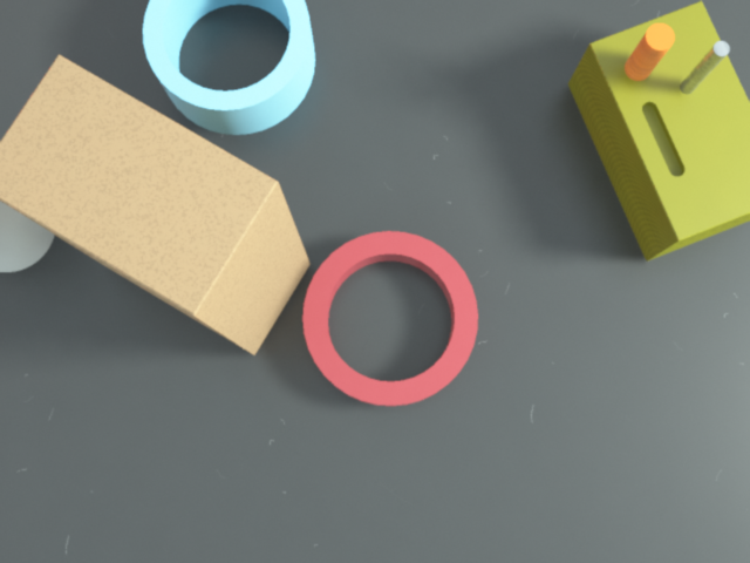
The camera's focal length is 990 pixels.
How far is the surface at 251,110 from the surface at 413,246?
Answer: 0.13 metres
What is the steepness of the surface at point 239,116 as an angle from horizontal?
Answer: 90°
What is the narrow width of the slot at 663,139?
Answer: 0.01 metres
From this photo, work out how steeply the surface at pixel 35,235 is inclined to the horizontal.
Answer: 89°
